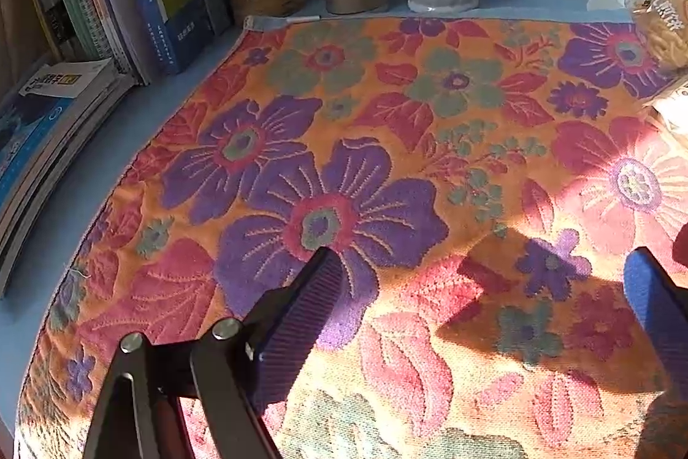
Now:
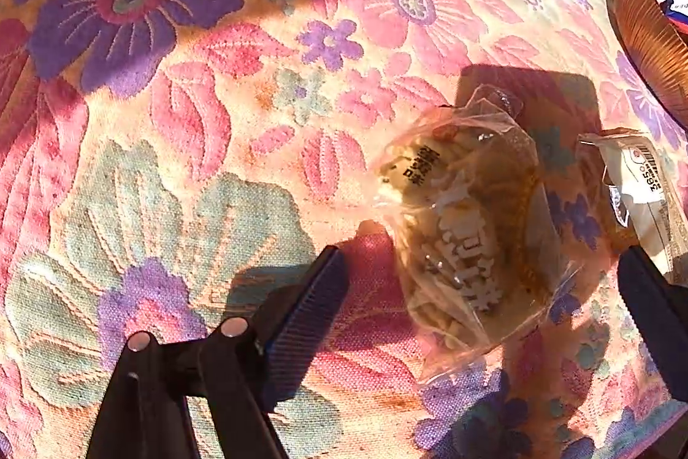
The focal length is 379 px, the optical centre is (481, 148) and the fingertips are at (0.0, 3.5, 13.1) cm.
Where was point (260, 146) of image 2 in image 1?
[486, 399]
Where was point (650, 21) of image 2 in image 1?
out of view
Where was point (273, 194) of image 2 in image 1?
[501, 446]
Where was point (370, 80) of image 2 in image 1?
[602, 303]
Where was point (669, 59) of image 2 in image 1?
out of view
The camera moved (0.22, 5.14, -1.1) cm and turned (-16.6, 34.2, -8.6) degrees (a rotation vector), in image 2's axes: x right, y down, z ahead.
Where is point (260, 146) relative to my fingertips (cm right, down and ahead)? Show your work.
Match in image 1: (486, 399)
Lens distortion: too large to triangulate
Depth by eye ≈ 12.4 cm
Right of the camera ≈ -8.3 cm
Down from the camera ≈ -0.1 cm
From the fingertips = (right, down, depth) - fingertips = (-8.3, -0.1, 12.4) - (0.0, 3.5, 13.1) = (-8.3, -3.6, -0.7) cm
Between the fingers? no
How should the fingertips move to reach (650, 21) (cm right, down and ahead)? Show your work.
Match in image 1: out of view, so can't triangulate
Depth by eye ≈ 29.6 cm
Right of the camera ≈ 14.8 cm
Down from the camera ≈ -11.2 cm
From the fingertips = (right, down, depth) - fingertips = (14.8, -11.2, 29.6) - (0.0, 3.5, 13.1) = (14.8, -14.7, 16.5) cm
Between the fingers? no
